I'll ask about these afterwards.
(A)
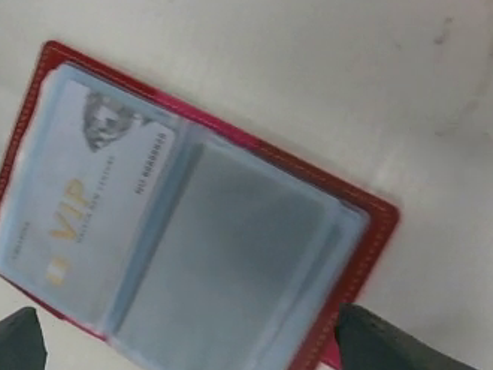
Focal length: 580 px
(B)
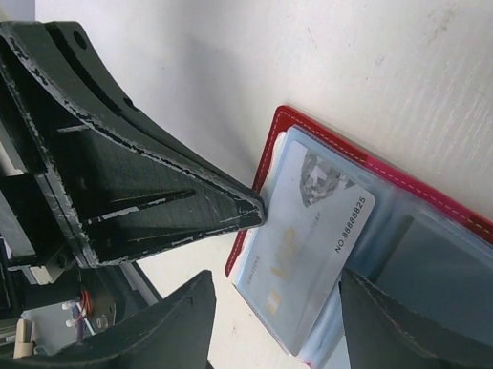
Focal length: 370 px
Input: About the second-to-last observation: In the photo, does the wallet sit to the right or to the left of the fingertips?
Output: Left
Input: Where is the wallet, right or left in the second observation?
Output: Right
